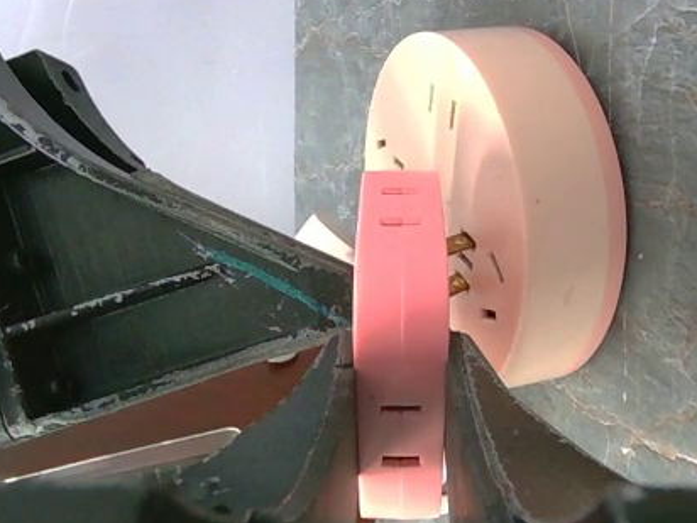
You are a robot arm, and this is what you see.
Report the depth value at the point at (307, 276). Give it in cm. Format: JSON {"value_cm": 16.9}
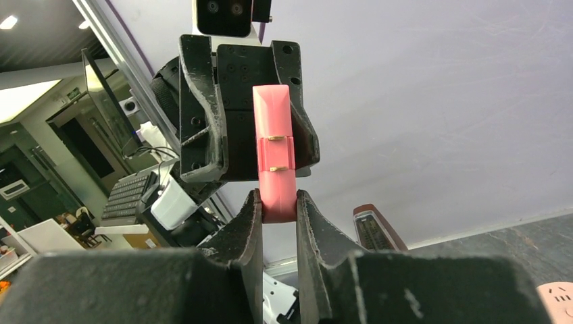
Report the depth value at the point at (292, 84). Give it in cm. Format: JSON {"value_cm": 19.5}
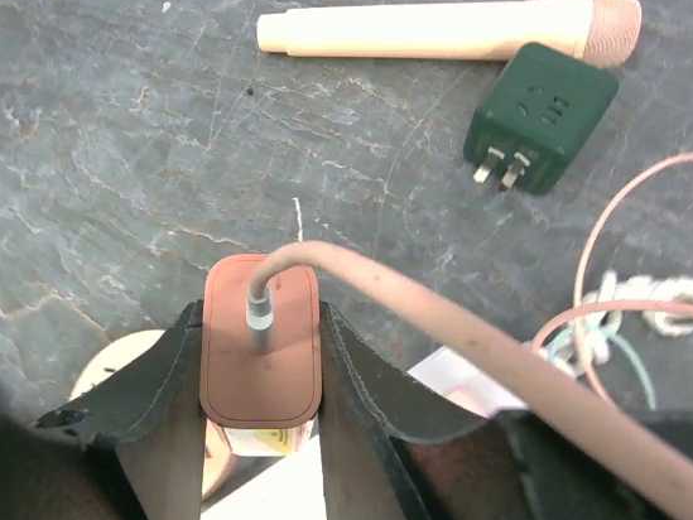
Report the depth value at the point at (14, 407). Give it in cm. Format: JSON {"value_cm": 32.5}
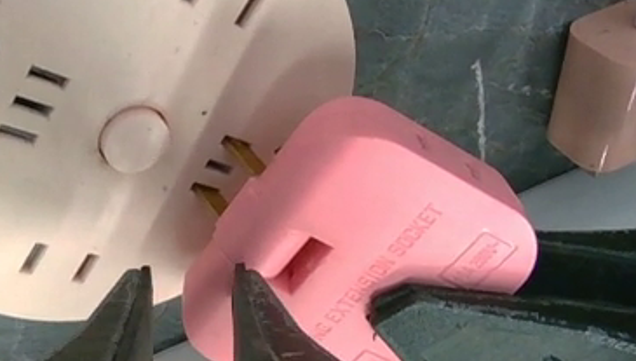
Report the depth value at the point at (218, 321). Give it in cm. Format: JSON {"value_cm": 15.4}
